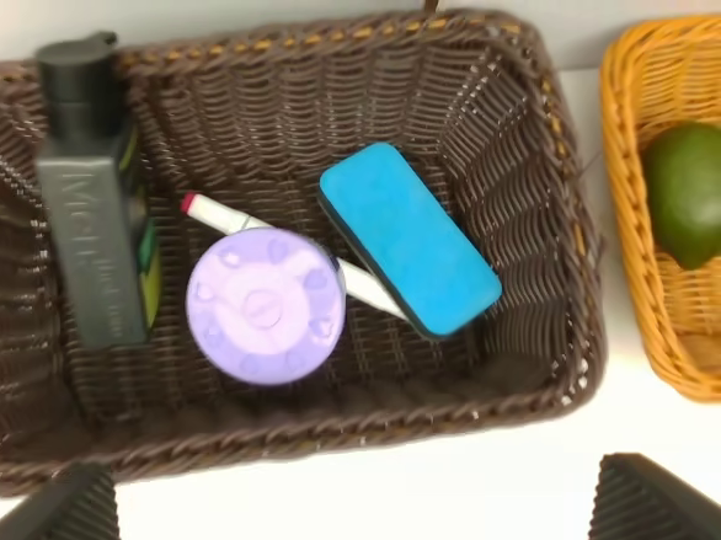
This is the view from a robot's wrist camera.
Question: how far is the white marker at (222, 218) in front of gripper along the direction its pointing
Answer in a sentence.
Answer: Looking down the gripper's axis, the fingertips are behind the white marker at (222, 218) by 30.1 cm.

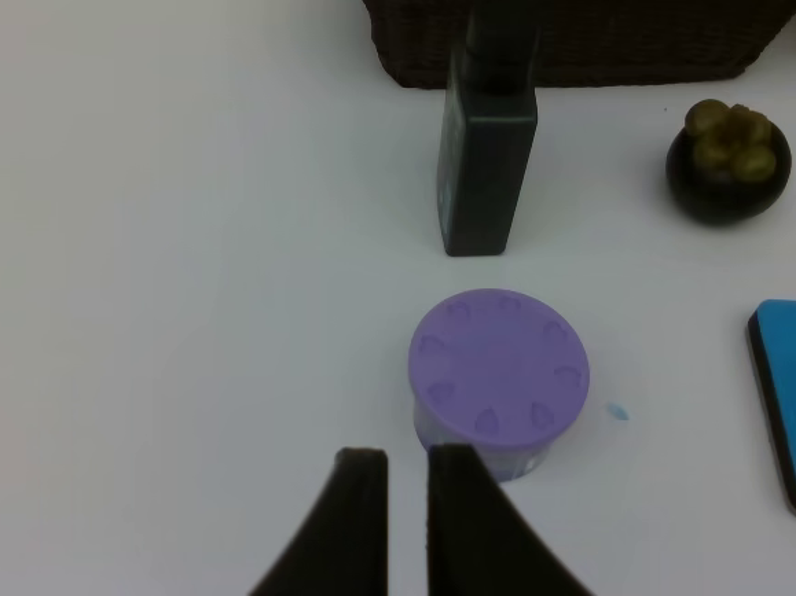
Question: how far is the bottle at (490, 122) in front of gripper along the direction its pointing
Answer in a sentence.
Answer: Looking down the gripper's axis, the fingertips are behind the bottle at (490, 122) by 26.2 cm.

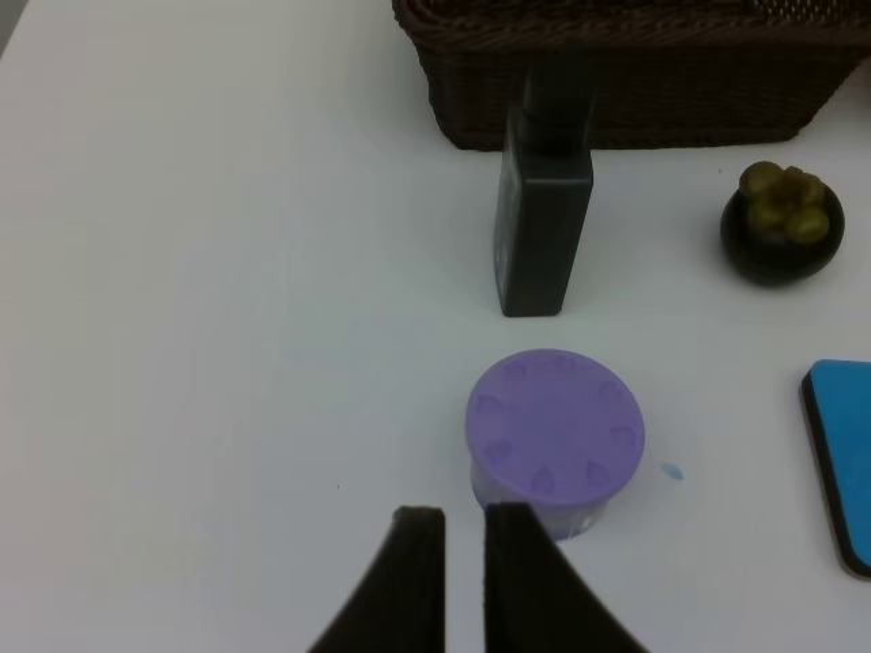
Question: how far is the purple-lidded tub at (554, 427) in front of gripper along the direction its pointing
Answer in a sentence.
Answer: Looking down the gripper's axis, the fingertips are behind the purple-lidded tub at (554, 427) by 20.4 cm.

